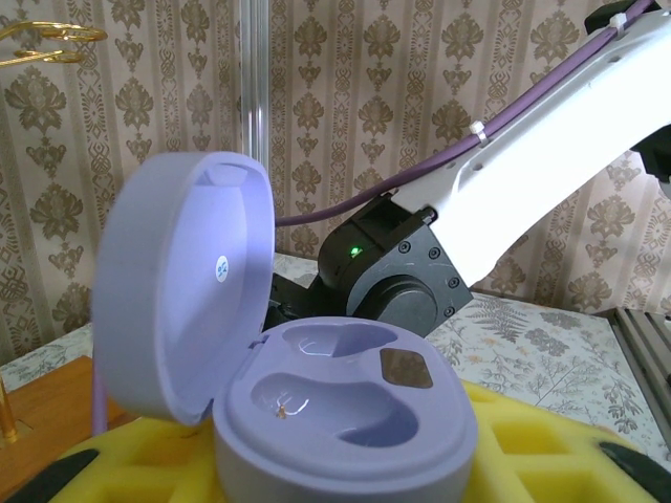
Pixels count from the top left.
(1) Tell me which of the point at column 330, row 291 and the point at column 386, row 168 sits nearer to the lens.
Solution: the point at column 330, row 291
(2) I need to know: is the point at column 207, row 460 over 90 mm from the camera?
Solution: no
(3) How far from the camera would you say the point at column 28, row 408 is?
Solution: 388 mm
